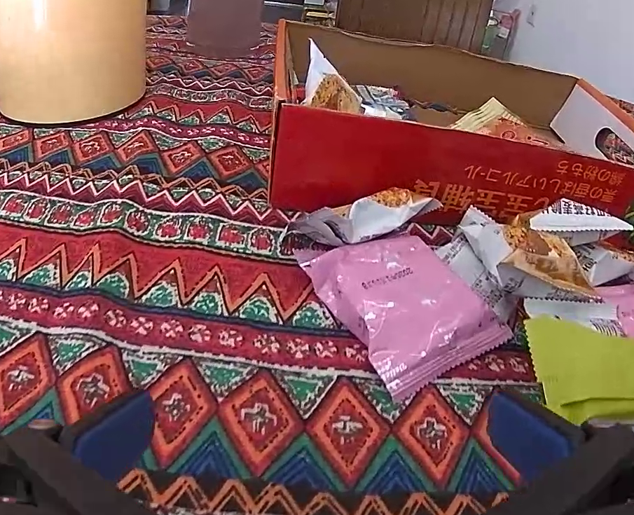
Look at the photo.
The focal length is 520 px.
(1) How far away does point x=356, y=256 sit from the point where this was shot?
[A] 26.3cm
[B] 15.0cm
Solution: [A] 26.3cm
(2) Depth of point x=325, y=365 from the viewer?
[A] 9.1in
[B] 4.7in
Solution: [A] 9.1in
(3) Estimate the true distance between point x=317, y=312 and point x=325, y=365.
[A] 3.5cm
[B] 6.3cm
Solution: [A] 3.5cm
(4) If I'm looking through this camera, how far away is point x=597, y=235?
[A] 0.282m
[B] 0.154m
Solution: [A] 0.282m
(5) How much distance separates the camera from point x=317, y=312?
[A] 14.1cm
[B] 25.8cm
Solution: [B] 25.8cm
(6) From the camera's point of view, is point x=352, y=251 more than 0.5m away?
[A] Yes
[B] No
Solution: [B] No
